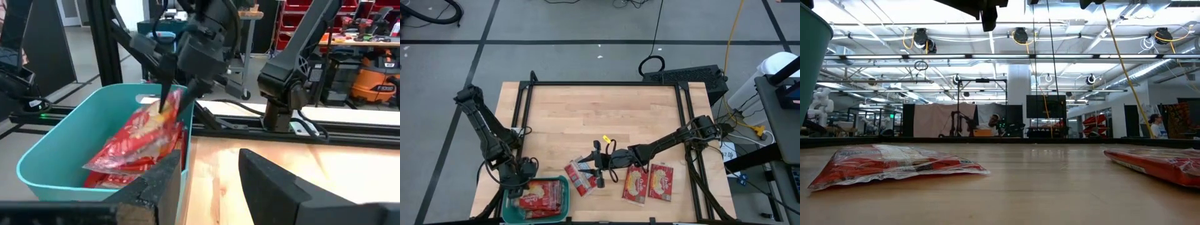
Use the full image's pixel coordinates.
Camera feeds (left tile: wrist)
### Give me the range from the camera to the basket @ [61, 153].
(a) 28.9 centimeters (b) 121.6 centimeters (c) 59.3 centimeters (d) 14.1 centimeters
a

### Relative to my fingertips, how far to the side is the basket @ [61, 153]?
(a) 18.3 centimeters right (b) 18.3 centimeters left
b

